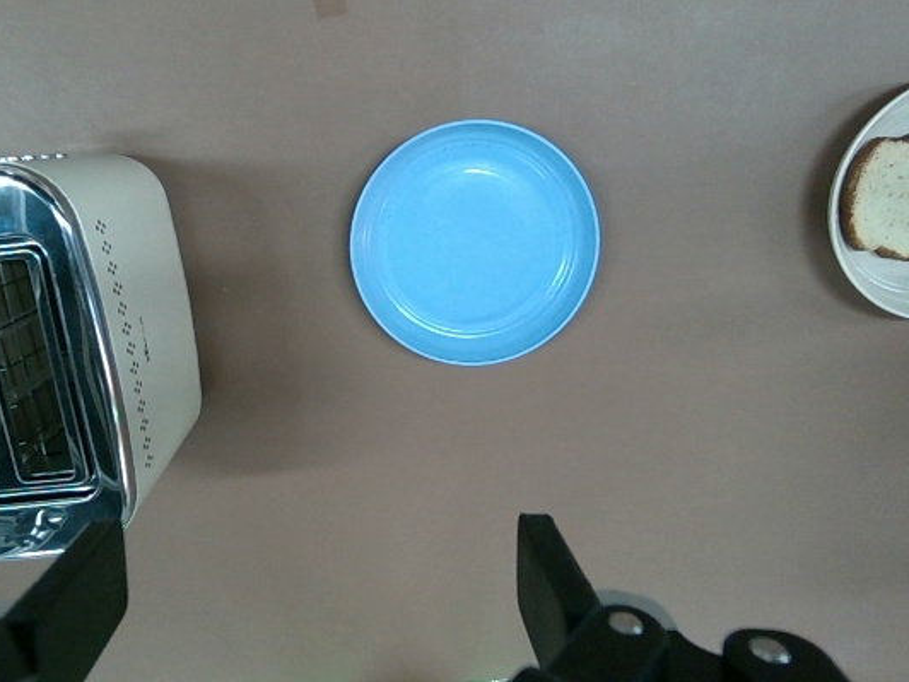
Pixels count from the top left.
Suppose the image is mirrored across its vertical midline. Is the toaster then right or left of centre?
right
I want a half-size crop that excludes the toaster. Which half do I discard, right or left?
left
